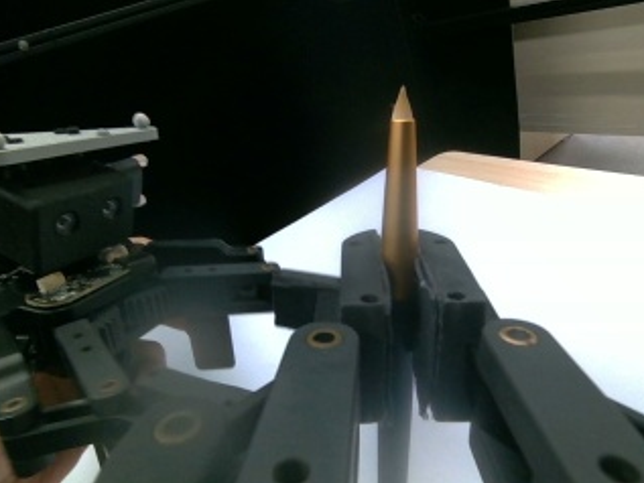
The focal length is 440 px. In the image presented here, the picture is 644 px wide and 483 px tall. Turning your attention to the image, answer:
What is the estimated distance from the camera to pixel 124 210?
0.633ft

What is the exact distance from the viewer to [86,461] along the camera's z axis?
1.079 feet

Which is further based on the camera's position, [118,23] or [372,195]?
[118,23]

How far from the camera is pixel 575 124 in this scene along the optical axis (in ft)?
4.952

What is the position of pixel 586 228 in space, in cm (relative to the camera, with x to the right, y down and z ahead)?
(22.5, -1.1, 36.0)

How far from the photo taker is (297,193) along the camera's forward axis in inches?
56.04

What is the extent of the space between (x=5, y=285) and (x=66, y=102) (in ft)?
3.457

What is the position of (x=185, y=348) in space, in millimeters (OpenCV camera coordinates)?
(-123, 97, 411)

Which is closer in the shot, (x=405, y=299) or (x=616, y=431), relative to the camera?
(x=616, y=431)

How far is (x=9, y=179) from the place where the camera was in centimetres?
16.2

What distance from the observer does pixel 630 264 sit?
308 millimetres

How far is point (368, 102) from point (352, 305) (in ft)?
4.948

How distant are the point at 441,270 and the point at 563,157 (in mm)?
2109

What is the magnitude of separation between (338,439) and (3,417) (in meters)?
0.107

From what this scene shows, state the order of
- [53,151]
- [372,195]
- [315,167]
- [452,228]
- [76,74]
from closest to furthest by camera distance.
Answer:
[53,151] < [452,228] < [372,195] < [76,74] < [315,167]

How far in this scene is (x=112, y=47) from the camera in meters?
1.081

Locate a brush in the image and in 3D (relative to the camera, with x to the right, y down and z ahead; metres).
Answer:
(399, 189), at (0.016, -0.011, 0.091)

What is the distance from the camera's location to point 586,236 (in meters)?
0.351
